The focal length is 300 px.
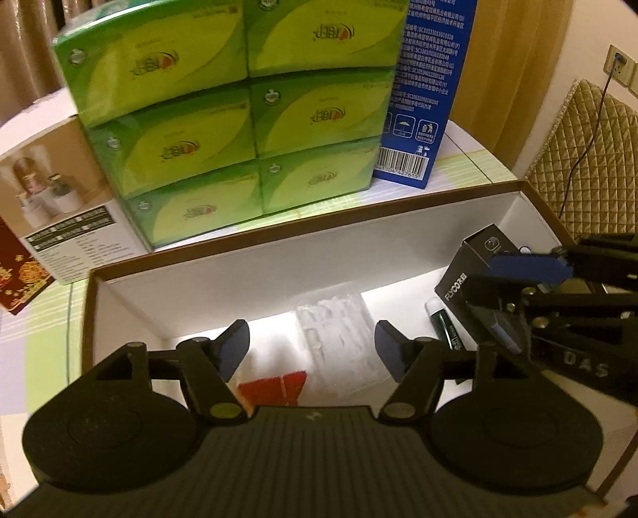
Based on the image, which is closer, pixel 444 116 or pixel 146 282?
pixel 146 282

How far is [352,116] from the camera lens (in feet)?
0.83

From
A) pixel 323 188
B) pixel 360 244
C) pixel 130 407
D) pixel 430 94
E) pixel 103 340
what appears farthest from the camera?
pixel 323 188

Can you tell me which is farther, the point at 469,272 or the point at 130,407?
the point at 469,272

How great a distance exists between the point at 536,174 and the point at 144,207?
0.90 metres

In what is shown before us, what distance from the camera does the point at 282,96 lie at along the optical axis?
0.21m

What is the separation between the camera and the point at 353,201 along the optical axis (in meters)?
0.34

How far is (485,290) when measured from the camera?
16.1cm

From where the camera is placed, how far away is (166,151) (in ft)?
0.68

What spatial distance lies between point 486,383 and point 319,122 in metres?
0.24

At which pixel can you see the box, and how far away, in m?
(359, 227), 0.187 m

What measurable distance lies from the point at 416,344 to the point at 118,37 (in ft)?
0.75

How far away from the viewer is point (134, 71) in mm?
142

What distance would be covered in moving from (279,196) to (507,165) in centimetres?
81.5

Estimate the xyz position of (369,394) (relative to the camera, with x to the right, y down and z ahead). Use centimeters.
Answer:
(4.4, 11.0, 21.3)

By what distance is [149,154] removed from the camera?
201 mm

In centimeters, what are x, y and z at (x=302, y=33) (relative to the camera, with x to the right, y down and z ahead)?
(-0.8, -15.6, 16.9)

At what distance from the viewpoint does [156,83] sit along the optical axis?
0.518ft
